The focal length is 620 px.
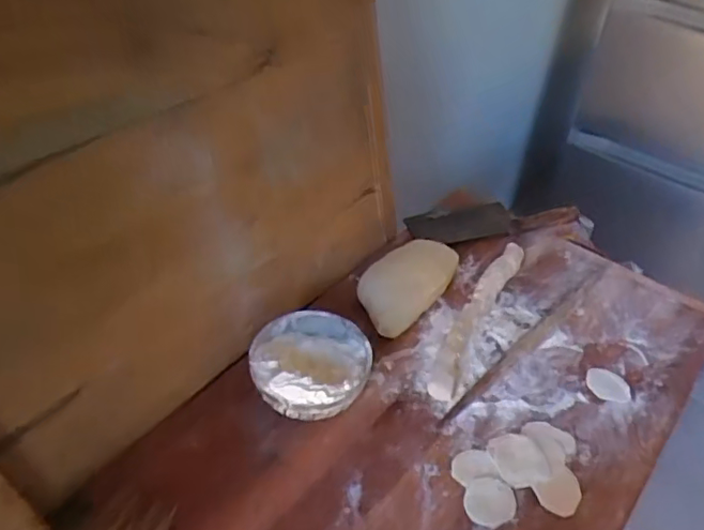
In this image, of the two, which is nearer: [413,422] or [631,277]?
[413,422]

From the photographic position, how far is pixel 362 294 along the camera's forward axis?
2.877ft

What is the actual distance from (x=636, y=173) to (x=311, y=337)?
117.2 cm

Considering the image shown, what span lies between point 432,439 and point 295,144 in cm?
42.1

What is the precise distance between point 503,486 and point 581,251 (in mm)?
473

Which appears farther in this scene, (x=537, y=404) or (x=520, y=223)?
(x=520, y=223)

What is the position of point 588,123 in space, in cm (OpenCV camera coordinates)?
(57.9, -34.5, 151.6)

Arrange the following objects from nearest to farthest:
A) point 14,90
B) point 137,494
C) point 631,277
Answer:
point 14,90
point 137,494
point 631,277

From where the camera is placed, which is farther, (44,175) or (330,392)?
(330,392)

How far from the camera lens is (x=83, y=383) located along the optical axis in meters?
0.67

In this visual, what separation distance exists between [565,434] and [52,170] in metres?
0.65

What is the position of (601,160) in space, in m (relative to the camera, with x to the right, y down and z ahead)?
(0.635, -0.267, 1.578)

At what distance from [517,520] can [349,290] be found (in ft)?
1.35

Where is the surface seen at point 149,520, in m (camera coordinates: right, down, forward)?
(-0.208, 0.262, 0.639)

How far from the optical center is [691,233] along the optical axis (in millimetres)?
1643

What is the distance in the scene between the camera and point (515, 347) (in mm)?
845

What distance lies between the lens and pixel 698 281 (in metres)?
1.64

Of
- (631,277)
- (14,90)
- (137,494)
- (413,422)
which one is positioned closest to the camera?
(14,90)

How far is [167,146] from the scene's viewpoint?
67.4 centimetres

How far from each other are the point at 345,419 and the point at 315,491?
0.322 feet

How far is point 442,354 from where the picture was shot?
839mm

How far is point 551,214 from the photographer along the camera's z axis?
42.10 inches

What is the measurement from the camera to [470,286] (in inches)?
37.51
